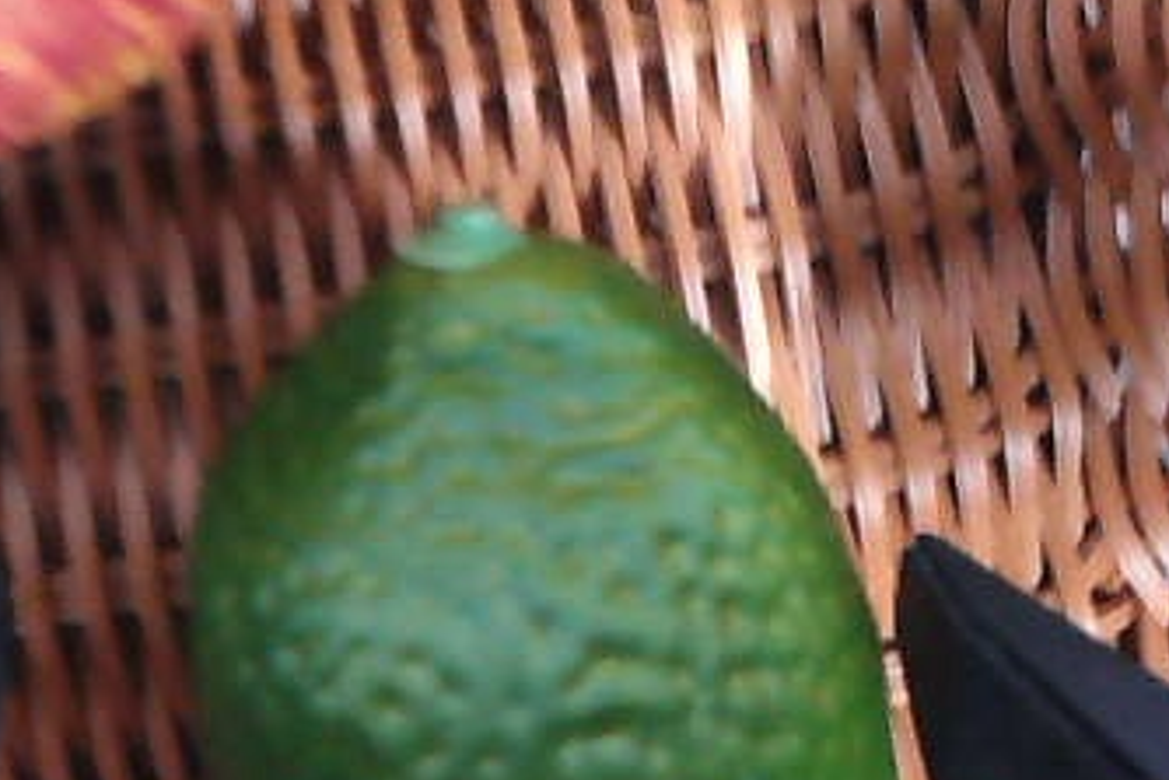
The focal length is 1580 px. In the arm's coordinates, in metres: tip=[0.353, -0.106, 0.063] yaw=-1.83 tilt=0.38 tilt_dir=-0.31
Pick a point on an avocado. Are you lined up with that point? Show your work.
Avocado: pixel (540, 676)
Spot straight below the gripper: (472, 590)
Error right in the image ~ 0.004 m
Error up in the image ~ -0.001 m
Image right, in the arm's axes = (cos(yaw), sin(yaw)) = (cos(-1.83), sin(-1.83)) = (-0.256, -0.967)
Image up, in the arm's axes = (-sin(yaw), cos(yaw)) = (0.967, -0.256)
Move = error right * image right + error up * image up = 0.004 * (-0.256, -0.967) + (-0.001) * (0.967, -0.256) = (-0.002, -0.004) m
Target = tip + move = (0.353, -0.106) + (-0.002, -0.004) = (0.351, -0.110) m
Distance to move = sqrt((-0.002)**2 + (-0.004)**2) = 0.004 m
Lined up (within 0.02 m)? 0.004 < 0.02, so yes
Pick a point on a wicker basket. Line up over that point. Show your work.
Wicker basket: pixel (1062, 71)
Spot straight below the gripper: (472, 590)
Error right in the image ~ 0.058 m
Error up in the image ~ 0.043 m
Image right, in the arm's axes = (cos(yaw), sin(yaw)) = (cos(-1.83), sin(-1.83)) = (-0.256, -0.967)
Image up, in the arm's axes = (-sin(yaw), cos(yaw)) = (0.967, -0.256)
Move = error right * image right + error up * image up = 0.058 * (-0.256, -0.967) + 0.043 * (0.967, -0.256) = (0.027, -0.067) m
Target = tip + move = (0.353, -0.106) + (0.027, -0.067) = (0.380, -0.173) m
Distance to move = sqrt(0.027**2 + (-0.067)**2) = 0.072 m
Lined up before moving (within 0.02 m)? 0.072 >= 0.02, so no
